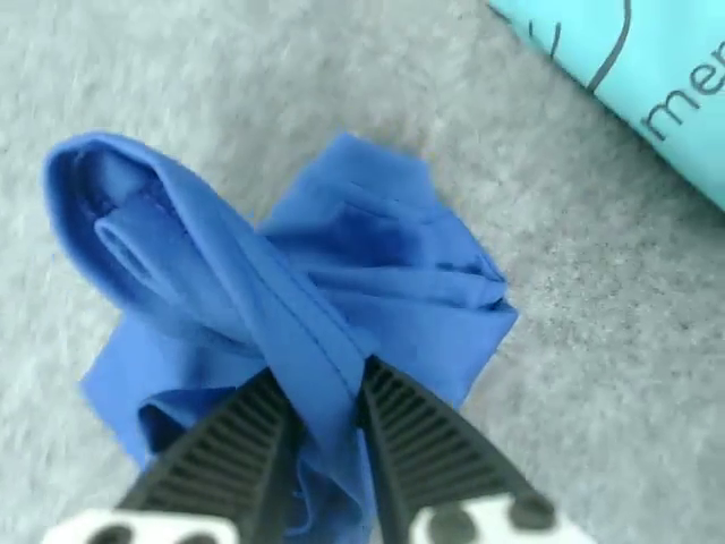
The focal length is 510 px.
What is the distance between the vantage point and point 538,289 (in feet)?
0.749

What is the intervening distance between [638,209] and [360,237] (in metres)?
0.126

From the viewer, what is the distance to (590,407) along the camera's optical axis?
0.219 m

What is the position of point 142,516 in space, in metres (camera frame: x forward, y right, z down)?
(0.075, -0.032, 0.036)

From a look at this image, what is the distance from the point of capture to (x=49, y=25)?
28.1 cm

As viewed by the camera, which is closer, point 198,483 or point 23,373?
point 198,483

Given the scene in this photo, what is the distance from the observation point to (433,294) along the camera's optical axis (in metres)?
0.199

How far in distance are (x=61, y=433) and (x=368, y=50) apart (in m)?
0.239

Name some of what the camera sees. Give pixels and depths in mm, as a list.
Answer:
- crumpled blue fabric shirt [374,251]: 204 mm

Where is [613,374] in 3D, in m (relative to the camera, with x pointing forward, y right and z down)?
(0.220, 0.108, 0.043)

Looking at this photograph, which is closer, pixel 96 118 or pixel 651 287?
pixel 651 287

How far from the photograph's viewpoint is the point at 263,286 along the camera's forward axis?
124 millimetres

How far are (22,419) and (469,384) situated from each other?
21.7 centimetres

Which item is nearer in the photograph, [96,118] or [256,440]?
[256,440]

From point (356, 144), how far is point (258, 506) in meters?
0.159

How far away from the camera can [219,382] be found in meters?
0.147

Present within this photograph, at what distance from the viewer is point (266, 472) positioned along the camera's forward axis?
0.090m

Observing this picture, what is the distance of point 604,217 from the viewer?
22.9 centimetres
